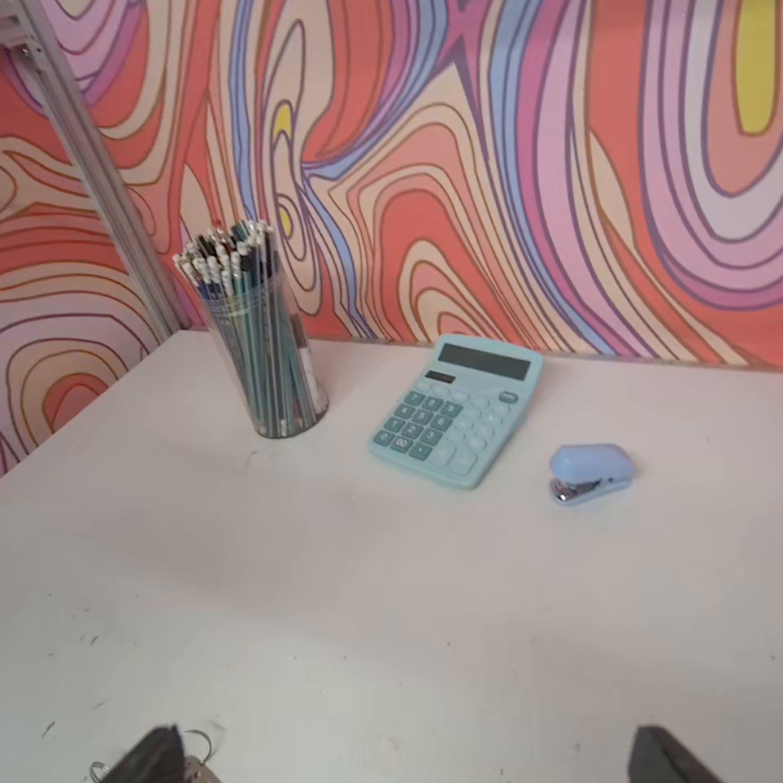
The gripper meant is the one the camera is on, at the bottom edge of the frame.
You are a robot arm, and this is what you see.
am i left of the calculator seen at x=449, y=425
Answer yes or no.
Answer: yes
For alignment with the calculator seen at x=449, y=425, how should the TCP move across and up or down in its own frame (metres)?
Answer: You'd move 0.037 metres right and 0.116 metres down.
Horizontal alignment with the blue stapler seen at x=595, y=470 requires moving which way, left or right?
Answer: Right for the blue stapler seen at x=595, y=470.
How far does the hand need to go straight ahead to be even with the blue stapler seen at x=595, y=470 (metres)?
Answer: Roughly 0.307 metres.
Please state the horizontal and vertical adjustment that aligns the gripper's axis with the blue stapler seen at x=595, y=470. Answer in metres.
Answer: Shift 0.144 metres right and 0.114 metres down.
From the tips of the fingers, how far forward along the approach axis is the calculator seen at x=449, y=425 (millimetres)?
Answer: About 389 millimetres, forward only.
